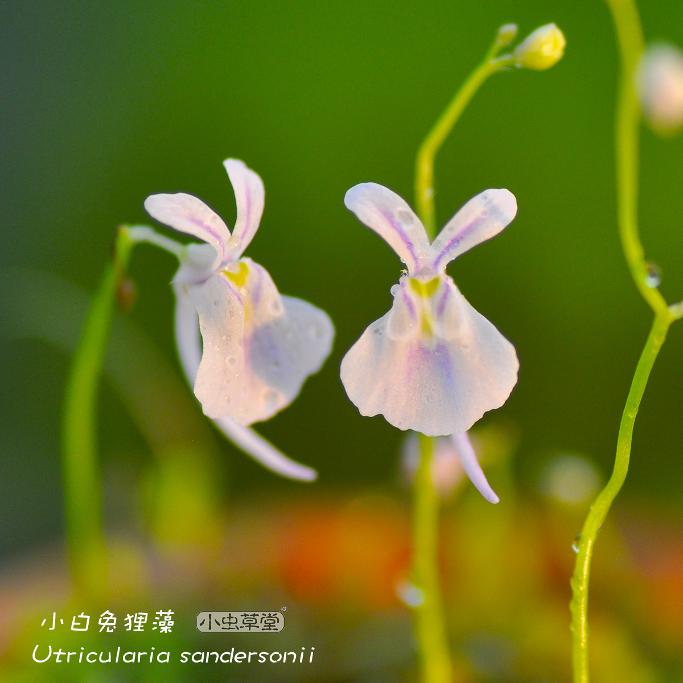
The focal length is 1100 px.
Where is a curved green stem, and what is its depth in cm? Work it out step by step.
Location: (86, 433)
Endpoints: (78, 592), (122, 229)
Span in the image = sqrt((122 - 78)^2 + (592 - 229)^2) = 366 px
True span: about 1.9 cm
Distance from the camera = focal length * true span / span in the image = 1100 * 1.9 / 366 = 5.7 cm
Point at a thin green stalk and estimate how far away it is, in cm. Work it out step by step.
Location: (422, 485)
Endpoints: (422, 682), (498, 36)
Span in the image = sqrt((498 - 422)^2 + (682 - 36)^2) = 650 px
True span: about 3.2 cm
Distance from the camera = focal length * true span / span in the image = 1100 * 3.2 / 650 = 5.4 cm
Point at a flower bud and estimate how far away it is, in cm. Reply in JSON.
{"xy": [540, 48], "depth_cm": 4.7}
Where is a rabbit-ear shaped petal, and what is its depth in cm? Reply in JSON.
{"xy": [245, 204], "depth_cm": 4.6}
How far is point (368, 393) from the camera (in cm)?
4.4
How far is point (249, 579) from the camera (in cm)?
7.8
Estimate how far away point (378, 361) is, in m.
0.04
